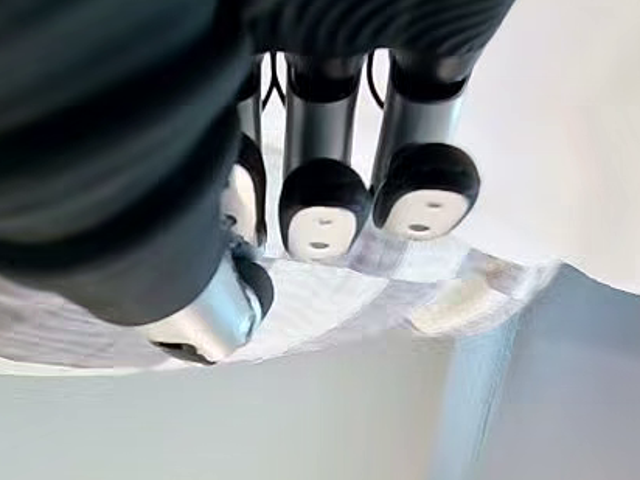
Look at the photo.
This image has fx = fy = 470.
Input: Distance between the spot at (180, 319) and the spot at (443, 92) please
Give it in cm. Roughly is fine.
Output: 8 centimeters
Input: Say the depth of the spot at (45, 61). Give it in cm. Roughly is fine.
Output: 4 centimeters
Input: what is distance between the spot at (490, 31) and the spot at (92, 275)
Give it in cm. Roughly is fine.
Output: 8 centimeters
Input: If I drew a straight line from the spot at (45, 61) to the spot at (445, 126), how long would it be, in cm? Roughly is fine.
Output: 10 centimeters
